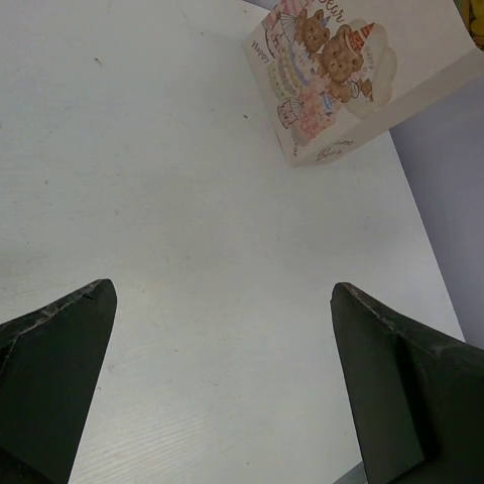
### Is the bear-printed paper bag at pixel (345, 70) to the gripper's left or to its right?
right

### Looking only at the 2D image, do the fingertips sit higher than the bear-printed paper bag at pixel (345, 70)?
no

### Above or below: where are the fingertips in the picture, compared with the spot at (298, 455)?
above

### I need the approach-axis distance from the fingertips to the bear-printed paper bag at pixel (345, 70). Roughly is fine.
about 39 cm

